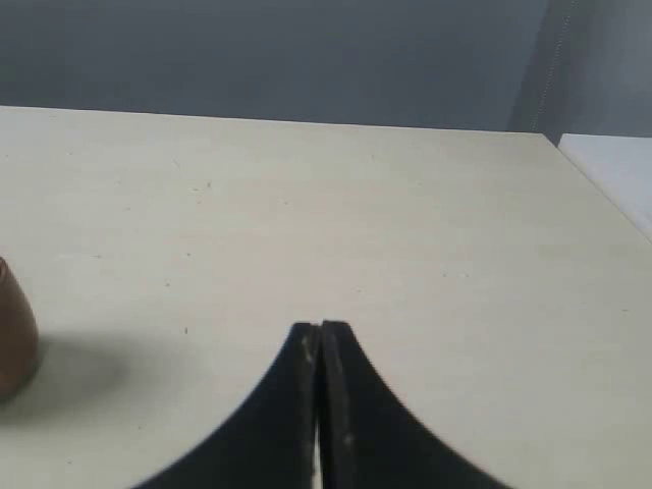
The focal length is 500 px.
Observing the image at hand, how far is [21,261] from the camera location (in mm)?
407

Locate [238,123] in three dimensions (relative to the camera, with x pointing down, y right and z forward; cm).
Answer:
(-13.2, -11.2, 65.8)

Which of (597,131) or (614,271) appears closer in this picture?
(614,271)

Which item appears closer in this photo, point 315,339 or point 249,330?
point 315,339

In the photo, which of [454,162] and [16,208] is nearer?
[16,208]

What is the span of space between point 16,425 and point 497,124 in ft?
3.10

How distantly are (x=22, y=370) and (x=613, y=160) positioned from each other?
65.8 cm

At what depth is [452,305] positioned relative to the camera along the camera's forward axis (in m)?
0.40

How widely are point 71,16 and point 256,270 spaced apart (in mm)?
631

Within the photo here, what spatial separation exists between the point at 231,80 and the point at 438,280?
60.7 centimetres

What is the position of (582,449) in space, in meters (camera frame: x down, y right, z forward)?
(0.137, 0.156, 0.307)

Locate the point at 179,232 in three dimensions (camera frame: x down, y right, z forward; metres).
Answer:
(0.008, -0.131, 0.454)

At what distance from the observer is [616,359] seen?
37.1 cm

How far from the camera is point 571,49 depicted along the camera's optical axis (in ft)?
3.08

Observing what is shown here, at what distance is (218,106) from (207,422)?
704mm

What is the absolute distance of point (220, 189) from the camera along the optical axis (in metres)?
0.52

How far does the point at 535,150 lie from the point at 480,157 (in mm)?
87

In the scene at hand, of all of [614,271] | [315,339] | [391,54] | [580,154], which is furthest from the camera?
[391,54]

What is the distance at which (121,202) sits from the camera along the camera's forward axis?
0.49 metres

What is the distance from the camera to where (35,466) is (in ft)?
0.89

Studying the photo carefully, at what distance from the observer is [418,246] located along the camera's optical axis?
467 mm

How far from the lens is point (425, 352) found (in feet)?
1.18

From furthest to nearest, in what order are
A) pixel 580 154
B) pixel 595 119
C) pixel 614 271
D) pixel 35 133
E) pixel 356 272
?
1. pixel 595 119
2. pixel 580 154
3. pixel 35 133
4. pixel 614 271
5. pixel 356 272
